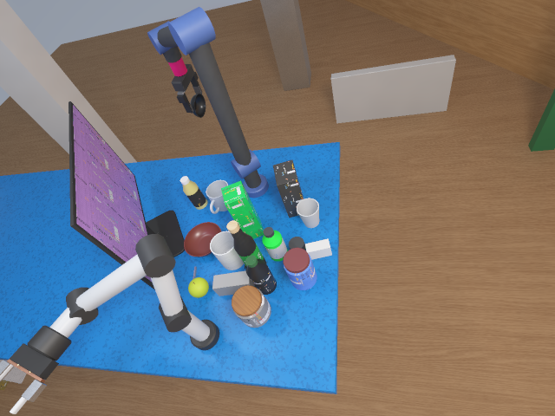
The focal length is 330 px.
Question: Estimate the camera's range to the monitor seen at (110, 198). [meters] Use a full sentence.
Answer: The camera is separated from the monitor seen at (110, 198) by 0.936 m.

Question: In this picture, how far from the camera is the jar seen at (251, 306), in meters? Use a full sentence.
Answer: The distance between the camera and the jar seen at (251, 306) comes out to 0.848 m.

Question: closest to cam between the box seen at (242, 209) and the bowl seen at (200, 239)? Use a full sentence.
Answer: Between the box seen at (242, 209) and the bowl seen at (200, 239), the lens is nearest to the box.

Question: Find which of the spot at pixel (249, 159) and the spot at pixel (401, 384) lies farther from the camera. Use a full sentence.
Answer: Of the two, the spot at pixel (249, 159) and the spot at pixel (401, 384), the farther is the spot at pixel (401, 384).

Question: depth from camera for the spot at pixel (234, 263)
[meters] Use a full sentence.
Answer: Measured from the camera, the spot at pixel (234, 263) is 1.017 m away.

